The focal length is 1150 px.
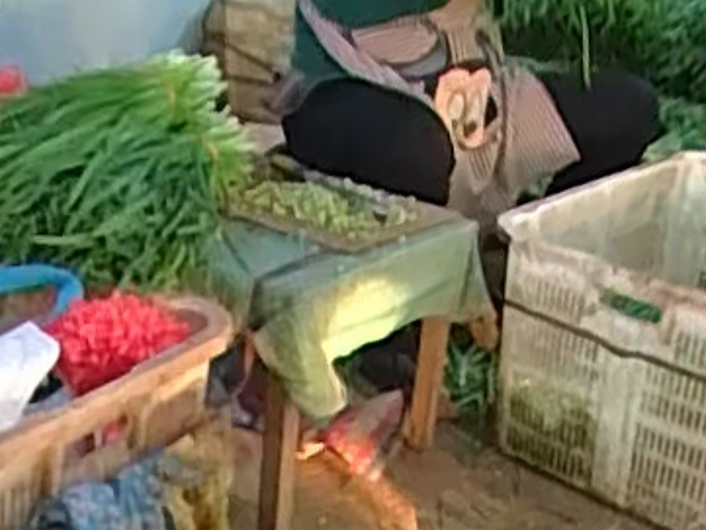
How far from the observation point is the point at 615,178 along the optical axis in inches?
70.93

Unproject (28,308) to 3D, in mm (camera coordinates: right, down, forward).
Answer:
(-312, 42, 1128)

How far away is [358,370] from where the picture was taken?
184.2 cm

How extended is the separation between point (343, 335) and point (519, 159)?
64.6 centimetres

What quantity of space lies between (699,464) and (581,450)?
171 mm

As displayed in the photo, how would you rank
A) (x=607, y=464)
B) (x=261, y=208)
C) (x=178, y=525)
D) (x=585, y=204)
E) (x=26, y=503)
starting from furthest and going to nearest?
(x=585, y=204), (x=607, y=464), (x=261, y=208), (x=178, y=525), (x=26, y=503)

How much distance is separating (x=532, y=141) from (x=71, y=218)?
923 millimetres

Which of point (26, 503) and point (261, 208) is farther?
point (261, 208)

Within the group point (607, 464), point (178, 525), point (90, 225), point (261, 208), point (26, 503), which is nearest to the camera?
point (26, 503)

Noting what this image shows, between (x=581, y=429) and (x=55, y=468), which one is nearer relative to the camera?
(x=55, y=468)

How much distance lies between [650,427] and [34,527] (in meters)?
0.848

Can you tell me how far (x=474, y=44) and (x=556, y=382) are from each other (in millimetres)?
574

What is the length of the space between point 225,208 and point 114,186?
0.160m

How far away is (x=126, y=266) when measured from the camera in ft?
3.961

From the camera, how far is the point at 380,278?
1.354 metres

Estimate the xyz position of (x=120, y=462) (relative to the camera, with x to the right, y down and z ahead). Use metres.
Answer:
(-0.207, 0.176, 1.032)

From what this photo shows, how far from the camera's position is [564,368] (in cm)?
156.1

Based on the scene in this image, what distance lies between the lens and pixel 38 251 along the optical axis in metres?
1.180

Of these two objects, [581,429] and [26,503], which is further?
[581,429]

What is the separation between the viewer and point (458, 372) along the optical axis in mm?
1799

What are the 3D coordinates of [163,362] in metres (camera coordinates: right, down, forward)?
(-0.171, 0.088, 1.047)

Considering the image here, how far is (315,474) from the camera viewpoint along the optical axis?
157.0 centimetres

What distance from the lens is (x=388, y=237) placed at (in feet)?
4.625
